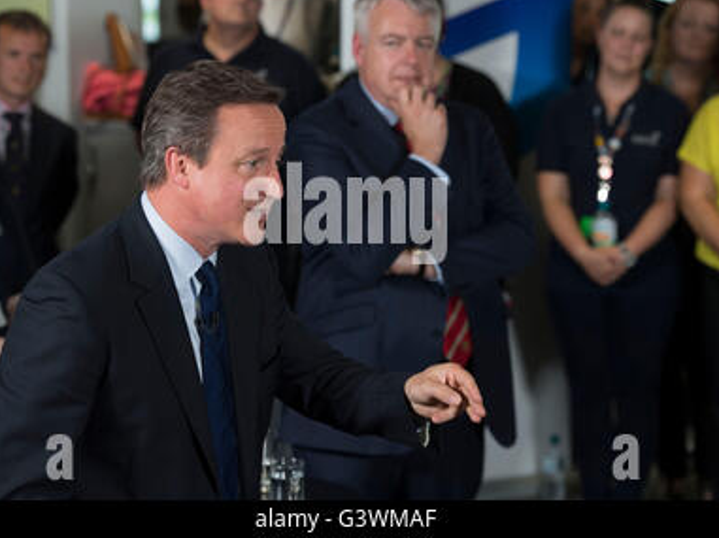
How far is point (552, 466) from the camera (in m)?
4.121
